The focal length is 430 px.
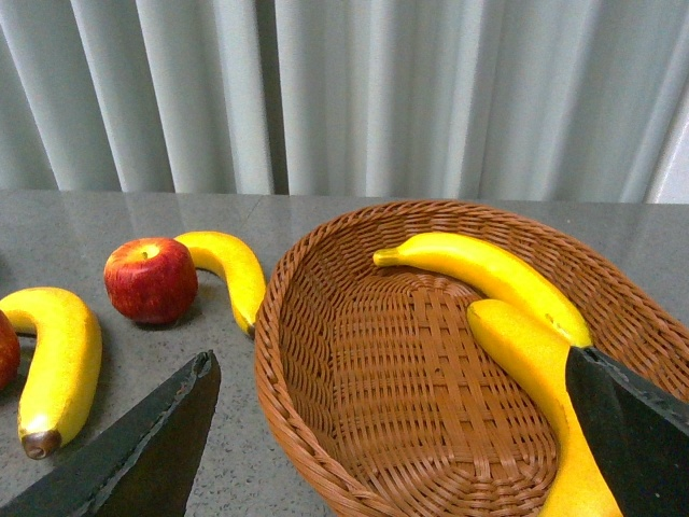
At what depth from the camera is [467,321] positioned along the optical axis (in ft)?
1.091

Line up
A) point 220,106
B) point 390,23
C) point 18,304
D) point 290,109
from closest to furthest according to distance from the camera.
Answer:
1. point 18,304
2. point 390,23
3. point 290,109
4. point 220,106

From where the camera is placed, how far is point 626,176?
24.26 inches

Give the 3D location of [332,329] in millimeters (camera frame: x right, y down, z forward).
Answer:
(-11, 52, 340)

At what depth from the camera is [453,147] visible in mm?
610

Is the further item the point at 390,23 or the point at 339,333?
the point at 390,23

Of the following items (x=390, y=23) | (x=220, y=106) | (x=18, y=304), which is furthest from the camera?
(x=220, y=106)

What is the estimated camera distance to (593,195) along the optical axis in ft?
2.090

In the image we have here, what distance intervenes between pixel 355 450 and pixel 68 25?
25.37 inches

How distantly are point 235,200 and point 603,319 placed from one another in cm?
47.8

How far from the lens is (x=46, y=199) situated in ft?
2.020

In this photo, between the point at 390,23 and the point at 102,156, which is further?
the point at 102,156

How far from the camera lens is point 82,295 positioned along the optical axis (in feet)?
1.329

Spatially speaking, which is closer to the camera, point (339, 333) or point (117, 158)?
point (339, 333)

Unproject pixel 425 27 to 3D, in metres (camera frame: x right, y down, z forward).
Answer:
(0.104, -0.305, 0.550)

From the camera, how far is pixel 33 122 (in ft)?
2.059

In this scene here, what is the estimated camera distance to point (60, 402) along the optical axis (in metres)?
0.253

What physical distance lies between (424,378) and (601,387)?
0.714 feet

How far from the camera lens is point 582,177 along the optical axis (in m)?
0.632

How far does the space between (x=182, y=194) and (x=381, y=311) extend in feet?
1.339

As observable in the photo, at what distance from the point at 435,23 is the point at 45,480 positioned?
614 millimetres

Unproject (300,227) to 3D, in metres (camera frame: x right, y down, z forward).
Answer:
(-0.055, -0.045, 0.534)
